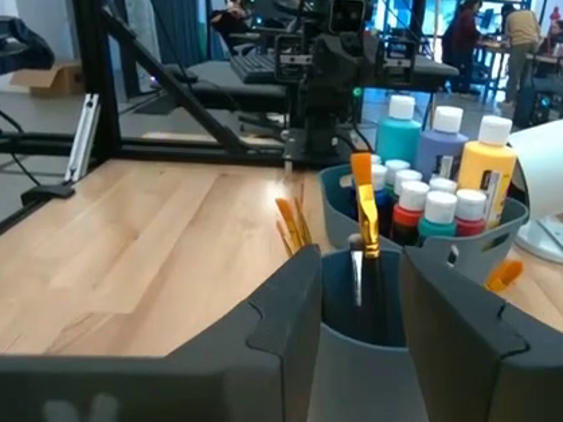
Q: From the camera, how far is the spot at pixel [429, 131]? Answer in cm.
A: Around 43.7 centimetres
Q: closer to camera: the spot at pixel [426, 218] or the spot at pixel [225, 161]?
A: The spot at pixel [426, 218]
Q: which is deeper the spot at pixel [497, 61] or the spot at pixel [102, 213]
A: The spot at pixel [497, 61]
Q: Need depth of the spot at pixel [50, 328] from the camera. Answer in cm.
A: Around 36.7 centimetres
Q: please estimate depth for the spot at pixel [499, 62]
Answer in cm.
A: Around 427.6 centimetres
